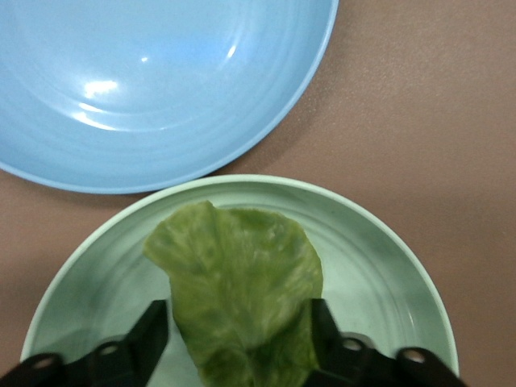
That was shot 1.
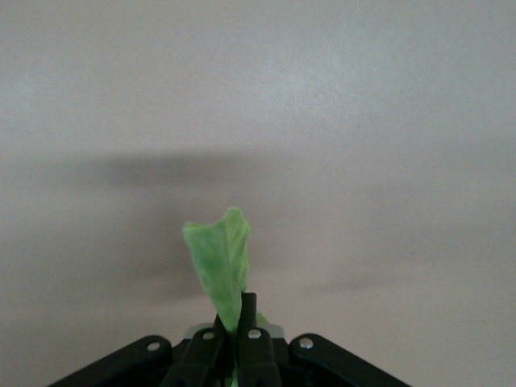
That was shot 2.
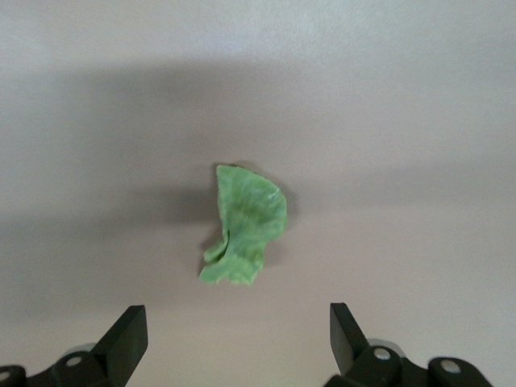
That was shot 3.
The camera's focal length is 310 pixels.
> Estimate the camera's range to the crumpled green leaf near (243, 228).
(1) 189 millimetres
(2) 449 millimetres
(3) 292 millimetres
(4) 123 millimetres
(3)
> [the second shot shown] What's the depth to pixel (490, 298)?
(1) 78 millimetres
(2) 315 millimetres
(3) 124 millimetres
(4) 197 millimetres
(2)
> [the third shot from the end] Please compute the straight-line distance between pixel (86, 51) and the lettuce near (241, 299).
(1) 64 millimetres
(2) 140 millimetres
(2)
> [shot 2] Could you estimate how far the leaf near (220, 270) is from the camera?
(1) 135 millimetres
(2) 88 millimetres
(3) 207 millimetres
(1)
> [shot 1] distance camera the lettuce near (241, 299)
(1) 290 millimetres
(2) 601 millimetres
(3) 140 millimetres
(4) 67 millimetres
(3)
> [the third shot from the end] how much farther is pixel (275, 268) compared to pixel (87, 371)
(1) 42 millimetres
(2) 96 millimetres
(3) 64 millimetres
(1)
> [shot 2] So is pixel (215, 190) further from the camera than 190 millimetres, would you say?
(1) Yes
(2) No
(1)
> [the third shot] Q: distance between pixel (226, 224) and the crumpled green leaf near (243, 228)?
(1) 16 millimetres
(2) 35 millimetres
(1)
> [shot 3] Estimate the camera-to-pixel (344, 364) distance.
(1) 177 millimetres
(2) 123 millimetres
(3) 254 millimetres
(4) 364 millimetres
(2)
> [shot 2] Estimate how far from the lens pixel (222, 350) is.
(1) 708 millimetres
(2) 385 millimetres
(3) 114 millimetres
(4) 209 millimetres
(3)
